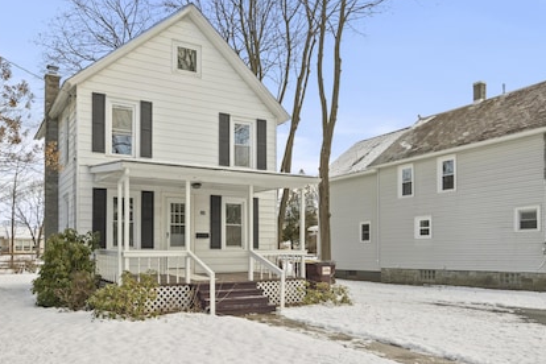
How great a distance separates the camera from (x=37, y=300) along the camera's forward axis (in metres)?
11.4

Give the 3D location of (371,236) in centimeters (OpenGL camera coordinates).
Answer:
(456, -258, -2370)

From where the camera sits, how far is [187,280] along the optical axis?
10.9 m

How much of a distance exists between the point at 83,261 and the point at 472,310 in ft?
30.7

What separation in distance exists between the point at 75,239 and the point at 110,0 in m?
14.4

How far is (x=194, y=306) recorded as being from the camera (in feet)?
34.7

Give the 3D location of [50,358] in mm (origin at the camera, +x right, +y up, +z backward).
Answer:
(-3106, -2461, -6642)

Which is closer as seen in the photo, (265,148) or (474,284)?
(265,148)

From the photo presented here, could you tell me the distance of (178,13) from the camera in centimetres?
1386

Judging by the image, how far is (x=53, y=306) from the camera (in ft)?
35.9

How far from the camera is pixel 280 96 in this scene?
23089mm

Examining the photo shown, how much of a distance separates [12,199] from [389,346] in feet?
117

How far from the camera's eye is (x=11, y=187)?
34125 mm

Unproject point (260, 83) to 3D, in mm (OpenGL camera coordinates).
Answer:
(-396, 2899, -14917)

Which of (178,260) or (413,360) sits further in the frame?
(178,260)

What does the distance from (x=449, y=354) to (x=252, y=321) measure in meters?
3.74

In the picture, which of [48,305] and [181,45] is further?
[181,45]

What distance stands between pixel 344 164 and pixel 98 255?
55.4ft

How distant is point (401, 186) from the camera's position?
2204 cm

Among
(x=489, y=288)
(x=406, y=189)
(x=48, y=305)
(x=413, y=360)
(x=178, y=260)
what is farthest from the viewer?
(x=406, y=189)

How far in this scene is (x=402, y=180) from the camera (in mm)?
22075

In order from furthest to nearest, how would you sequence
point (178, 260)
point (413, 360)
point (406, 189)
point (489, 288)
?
1. point (406, 189)
2. point (489, 288)
3. point (178, 260)
4. point (413, 360)

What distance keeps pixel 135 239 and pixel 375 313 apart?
620 cm
